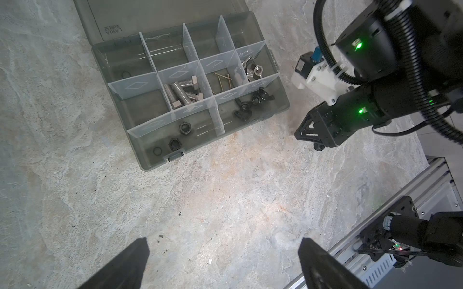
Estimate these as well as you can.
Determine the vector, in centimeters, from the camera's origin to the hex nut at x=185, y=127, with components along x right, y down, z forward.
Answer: (-7.4, -4.9, 31.6)
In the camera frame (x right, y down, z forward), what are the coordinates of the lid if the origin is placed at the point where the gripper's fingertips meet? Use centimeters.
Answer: (-19.9, -27.6, 19.5)
